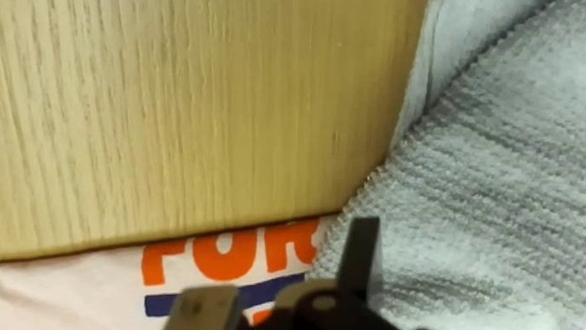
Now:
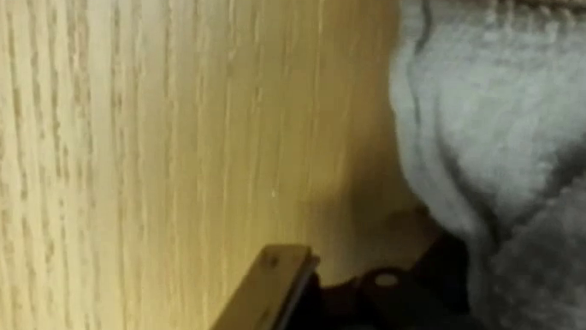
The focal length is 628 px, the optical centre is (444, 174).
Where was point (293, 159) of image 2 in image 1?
[354, 26]
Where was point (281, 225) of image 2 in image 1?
[346, 71]
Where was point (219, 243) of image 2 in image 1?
[307, 82]
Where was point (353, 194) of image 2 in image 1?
[392, 49]
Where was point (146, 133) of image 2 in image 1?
[262, 8]
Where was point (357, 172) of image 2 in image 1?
[394, 35]
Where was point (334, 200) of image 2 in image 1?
[380, 53]
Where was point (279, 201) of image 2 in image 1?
[345, 54]
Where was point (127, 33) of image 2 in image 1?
out of view
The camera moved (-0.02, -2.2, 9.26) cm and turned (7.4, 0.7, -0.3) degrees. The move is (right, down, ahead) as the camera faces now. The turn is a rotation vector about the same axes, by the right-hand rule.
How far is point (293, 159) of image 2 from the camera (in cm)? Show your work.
Same point in image 1: (354, 26)
Lens distortion: small
With the camera's turn undone = (354, 26) rotated by (-7.4, -0.7, 0.3) degrees = (349, 109)
Parallax in x = 349 - 293 = 56 px
Pixels from centre = 349 - 444 = -95 px
Depth = (focal length * move right - pixels from centre * move ahead) / parallax = (628 * (-0.02) - (-95) * 9.26) / 56 = (-12.56 - (-879.7)) / 56 = 867.14 / 56 = 15.5 cm
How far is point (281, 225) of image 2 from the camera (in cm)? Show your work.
Same point in image 1: (346, 71)
Lens distortion: small
With the camera's turn undone = (346, 71) rotated by (-7.4, -0.7, 0.3) degrees = (340, 152)
Parallax in y = 152 - 225 = -73 px
Pixels from centre = 152 - 174 = -22 px
Depth = (focal length * move down - pixels from centre * move ahead) / parallax = (628 * (-2.2) - (-22) * 9.26) / (-73) = (-1381.6 - (-203.72)) / (-73) = -1177.88 / (-73) = 16.1 cm
